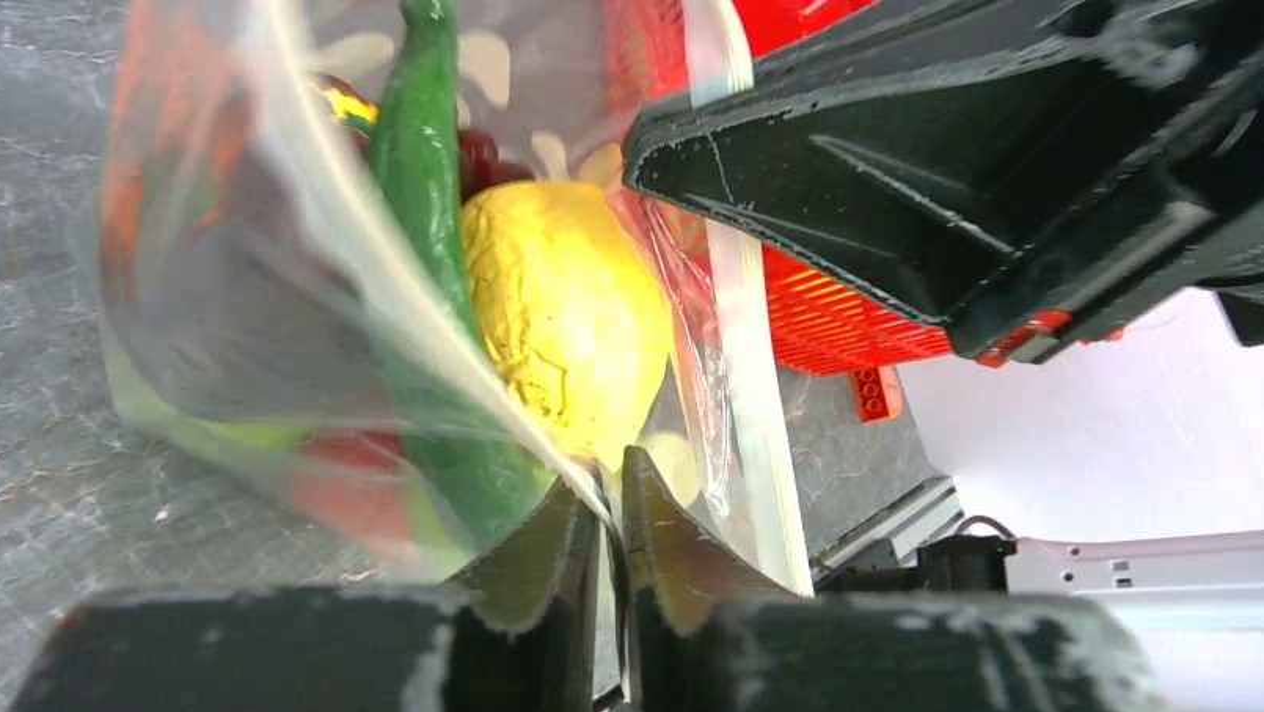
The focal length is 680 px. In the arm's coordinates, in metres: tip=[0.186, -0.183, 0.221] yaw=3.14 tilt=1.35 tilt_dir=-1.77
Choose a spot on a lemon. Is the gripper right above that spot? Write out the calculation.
Lemon: at (572, 313)
Where the gripper would land: (288, 562)
Error right in the image ~ -0.009 m (measured in the arm's xy plane; from this camera angle, the point appears right of the landing spot)
Error up in the image ~ 0.035 m
Image right, in the arm's axes = (cos(yaw), sin(yaw)) = (cos(3.14), sin(3.14)) = (-1.000, 0.002)
Image up, in the arm's axes = (-sin(yaw), cos(yaw)) = (-0.002, -1.000)
Move = error right * image right + error up * image up = -0.009 * (-1.000, 0.002) + 0.035 * (-0.002, -1.000) = (0.009, -0.035) m
Target = tip + move = (0.186, -0.183) + (0.009, -0.035) = (0.195, -0.218) m
Distance to move = sqrt(0.009**2 + (-0.035)**2) = 0.036 m
Lined up (within 0.02 m)? 0.036 >= 0.02, so no
